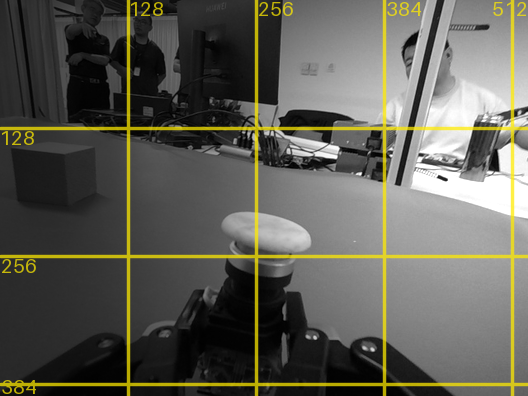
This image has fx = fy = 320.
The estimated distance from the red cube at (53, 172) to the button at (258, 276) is 32.1 cm.
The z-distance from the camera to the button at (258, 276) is 11.9 cm.
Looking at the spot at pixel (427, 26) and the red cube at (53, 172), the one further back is the spot at pixel (427, 26).
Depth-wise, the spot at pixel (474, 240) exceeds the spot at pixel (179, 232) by 6.1 cm.
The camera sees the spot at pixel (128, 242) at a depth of 28.6 cm.
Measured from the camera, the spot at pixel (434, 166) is 107.5 cm away.
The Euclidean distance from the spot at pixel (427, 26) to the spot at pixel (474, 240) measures 33.2 cm.
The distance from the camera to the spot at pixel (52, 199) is 35.0 cm.
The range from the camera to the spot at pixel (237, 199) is 44.6 cm.
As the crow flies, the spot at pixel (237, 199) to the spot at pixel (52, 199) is 21.8 cm.
